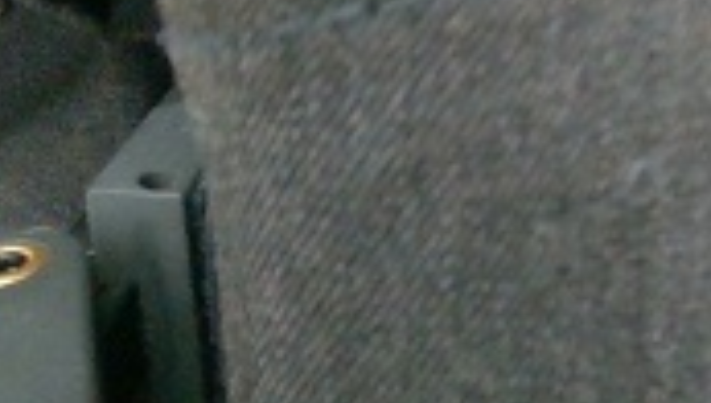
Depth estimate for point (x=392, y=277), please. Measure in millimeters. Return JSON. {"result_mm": 58}
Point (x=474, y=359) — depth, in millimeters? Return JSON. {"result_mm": 58}
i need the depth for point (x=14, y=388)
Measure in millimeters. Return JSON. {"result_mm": 66}
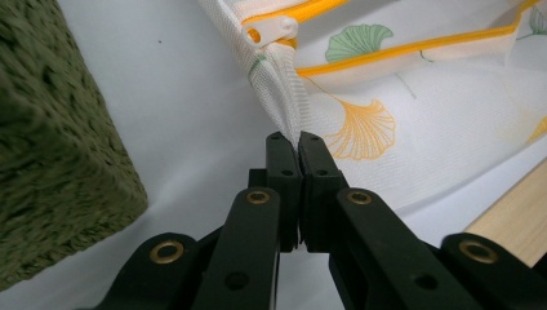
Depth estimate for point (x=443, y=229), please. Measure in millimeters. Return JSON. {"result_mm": 142}
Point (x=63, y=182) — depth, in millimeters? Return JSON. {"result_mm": 66}
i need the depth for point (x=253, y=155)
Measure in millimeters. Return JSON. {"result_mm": 142}
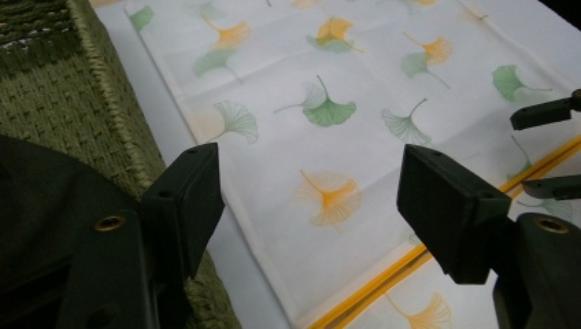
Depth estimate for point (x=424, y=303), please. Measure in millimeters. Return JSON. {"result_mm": 237}
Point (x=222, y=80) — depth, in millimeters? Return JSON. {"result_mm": 317}
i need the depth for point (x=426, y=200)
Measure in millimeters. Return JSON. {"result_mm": 89}
